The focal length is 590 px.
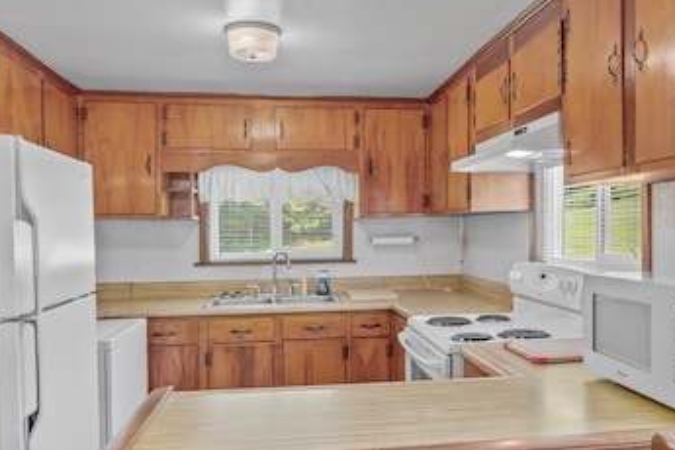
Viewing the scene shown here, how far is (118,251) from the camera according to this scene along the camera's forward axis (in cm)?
427

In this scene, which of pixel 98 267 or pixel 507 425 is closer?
pixel 507 425

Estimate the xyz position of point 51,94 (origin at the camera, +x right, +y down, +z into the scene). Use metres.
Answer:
(-1.58, -0.73, 3.43)

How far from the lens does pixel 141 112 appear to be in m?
3.90

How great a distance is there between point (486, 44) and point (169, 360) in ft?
8.47

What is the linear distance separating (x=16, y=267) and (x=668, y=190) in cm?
209

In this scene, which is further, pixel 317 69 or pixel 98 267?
pixel 98 267

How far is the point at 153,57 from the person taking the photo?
3.08 metres

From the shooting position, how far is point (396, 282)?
4.43m

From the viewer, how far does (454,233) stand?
4455 mm

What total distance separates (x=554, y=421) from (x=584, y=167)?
91 centimetres

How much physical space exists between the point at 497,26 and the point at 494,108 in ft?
1.29

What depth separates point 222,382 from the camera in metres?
3.71

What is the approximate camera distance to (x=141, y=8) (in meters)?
2.37

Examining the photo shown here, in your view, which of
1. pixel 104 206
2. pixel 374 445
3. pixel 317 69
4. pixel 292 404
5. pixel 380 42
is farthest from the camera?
pixel 104 206

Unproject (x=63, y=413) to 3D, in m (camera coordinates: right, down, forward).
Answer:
(-0.92, 0.64, 2.11)

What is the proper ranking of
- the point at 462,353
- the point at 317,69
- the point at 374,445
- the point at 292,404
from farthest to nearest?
the point at 317,69 → the point at 462,353 → the point at 292,404 → the point at 374,445

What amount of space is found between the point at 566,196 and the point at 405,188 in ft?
4.43

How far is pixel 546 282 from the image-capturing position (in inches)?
105

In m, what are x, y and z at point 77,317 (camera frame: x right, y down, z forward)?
(-0.93, 0.33, 2.25)

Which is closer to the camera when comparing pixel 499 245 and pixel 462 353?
pixel 462 353

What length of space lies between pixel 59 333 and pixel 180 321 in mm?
1663

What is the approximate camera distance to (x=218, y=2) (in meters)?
2.28
